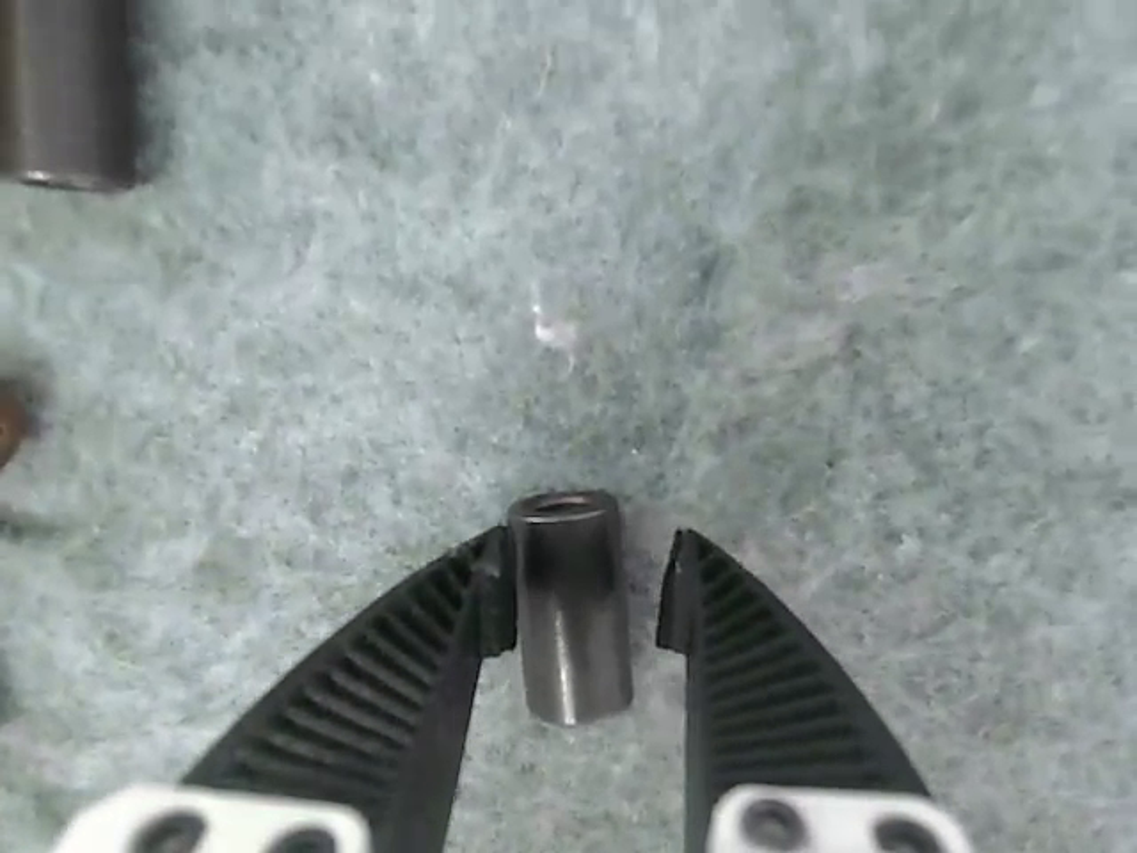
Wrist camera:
From the image, the width of the dark sleeve is estimated at 17 mm.
In real life, the dark sleeve is about 35 mm long.
